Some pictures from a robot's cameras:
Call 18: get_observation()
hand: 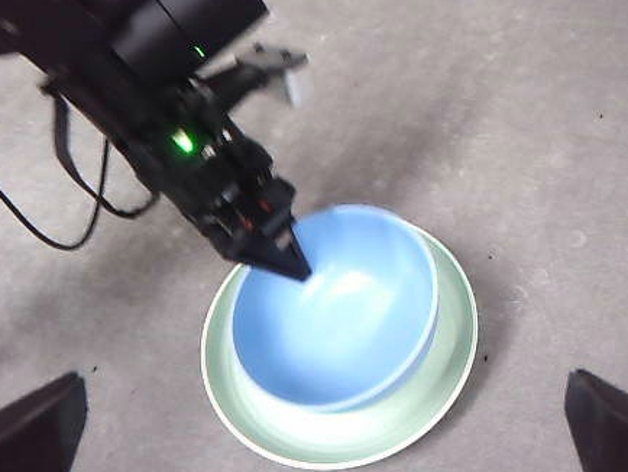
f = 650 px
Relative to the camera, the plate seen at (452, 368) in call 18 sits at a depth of 441 mm.
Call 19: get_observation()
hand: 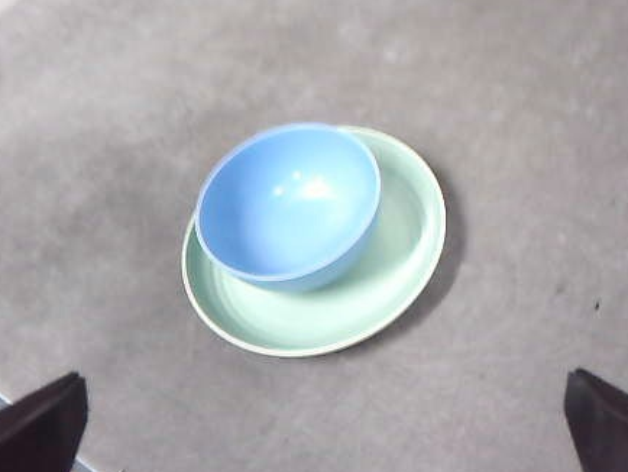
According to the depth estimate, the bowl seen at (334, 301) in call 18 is 472 mm from the camera.
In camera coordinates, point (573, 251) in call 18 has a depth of 476 mm.
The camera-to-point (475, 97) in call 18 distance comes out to 588 mm.
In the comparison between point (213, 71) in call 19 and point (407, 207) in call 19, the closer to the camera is point (407, 207) in call 19.
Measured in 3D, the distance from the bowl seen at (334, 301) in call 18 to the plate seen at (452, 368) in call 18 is 94 mm.
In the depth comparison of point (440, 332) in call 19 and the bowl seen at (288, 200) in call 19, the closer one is point (440, 332) in call 19.
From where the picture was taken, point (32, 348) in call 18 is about 544 mm away.
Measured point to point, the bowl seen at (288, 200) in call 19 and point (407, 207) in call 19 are 92 mm apart.
